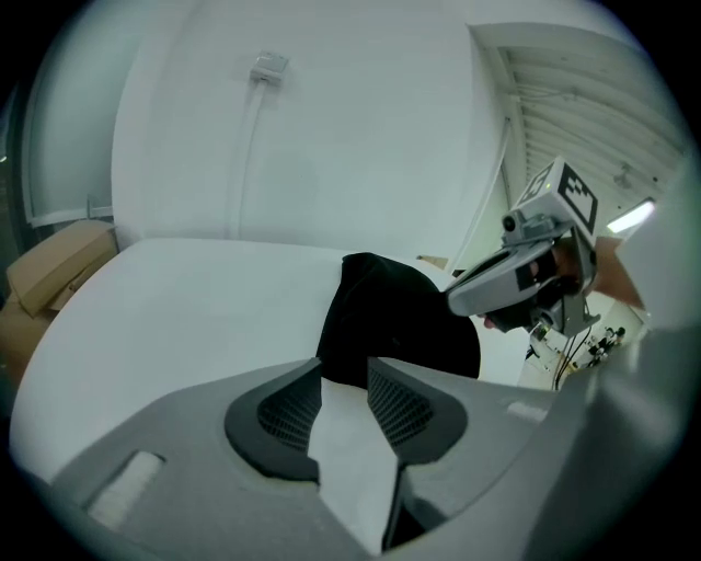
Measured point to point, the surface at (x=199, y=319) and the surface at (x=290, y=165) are 46.7 cm apart.
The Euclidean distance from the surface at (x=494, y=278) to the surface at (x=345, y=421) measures 18.8 cm.
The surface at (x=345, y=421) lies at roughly 13.6 cm from the camera.
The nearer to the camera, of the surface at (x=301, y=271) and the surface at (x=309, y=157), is the surface at (x=301, y=271).
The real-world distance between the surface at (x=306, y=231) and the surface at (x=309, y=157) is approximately 24.7 cm.
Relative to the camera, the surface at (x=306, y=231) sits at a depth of 56.6 cm.
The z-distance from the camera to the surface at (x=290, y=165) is 42.8 cm.
